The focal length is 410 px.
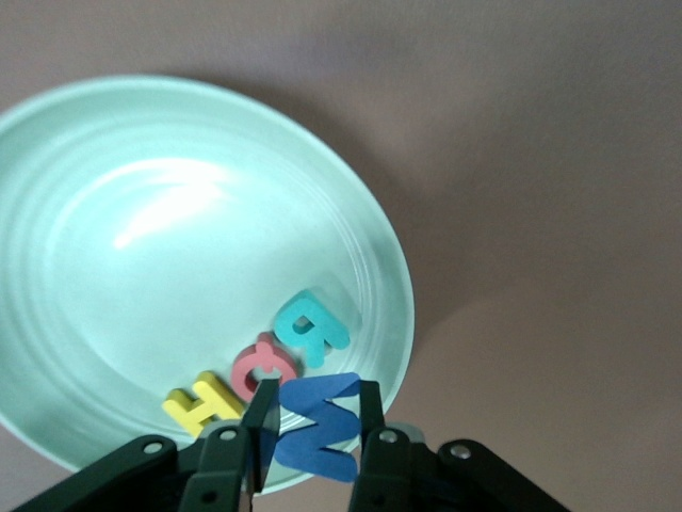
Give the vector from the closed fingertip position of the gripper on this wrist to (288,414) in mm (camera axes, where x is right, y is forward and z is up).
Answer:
(-12, 3, 0)

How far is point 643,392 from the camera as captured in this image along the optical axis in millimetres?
230

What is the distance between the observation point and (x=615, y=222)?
0.637 ft

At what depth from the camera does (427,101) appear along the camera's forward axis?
0.173 meters

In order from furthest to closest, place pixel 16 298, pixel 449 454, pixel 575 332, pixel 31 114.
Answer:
pixel 575 332 > pixel 16 298 > pixel 31 114 > pixel 449 454

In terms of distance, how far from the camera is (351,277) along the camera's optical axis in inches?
7.60

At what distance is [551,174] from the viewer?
18.5 centimetres

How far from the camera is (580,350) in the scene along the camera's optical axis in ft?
0.717

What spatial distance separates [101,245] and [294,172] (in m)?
0.094

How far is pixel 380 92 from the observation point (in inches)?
6.73

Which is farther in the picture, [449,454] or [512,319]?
[512,319]

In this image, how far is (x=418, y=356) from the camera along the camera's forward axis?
0.710 ft

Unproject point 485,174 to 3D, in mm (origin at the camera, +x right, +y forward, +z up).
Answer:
(63, 184, 39)

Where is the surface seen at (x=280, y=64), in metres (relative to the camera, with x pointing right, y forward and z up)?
(-0.026, 0.166, 0.079)

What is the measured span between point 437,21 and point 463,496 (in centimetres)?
16.5

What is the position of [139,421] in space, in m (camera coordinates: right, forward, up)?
(-0.107, 0.214, -0.084)

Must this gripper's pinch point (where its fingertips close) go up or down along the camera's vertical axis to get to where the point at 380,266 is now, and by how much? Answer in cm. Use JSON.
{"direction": "up", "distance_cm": 6.0}

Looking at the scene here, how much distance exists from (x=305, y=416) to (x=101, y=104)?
0.446 ft

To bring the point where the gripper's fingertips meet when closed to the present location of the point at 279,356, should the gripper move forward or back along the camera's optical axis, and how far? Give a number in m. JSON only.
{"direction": "forward", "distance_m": 0.037}

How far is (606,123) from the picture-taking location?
178 millimetres

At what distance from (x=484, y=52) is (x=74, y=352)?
9.13 inches

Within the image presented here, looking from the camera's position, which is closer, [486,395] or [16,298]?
[16,298]

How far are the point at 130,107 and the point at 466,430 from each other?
0.756 ft

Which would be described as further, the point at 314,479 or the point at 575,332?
the point at 314,479

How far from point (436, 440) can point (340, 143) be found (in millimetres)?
173

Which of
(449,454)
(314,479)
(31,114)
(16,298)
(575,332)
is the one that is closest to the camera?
(449,454)

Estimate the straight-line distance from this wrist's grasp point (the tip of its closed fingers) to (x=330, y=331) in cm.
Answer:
4.3
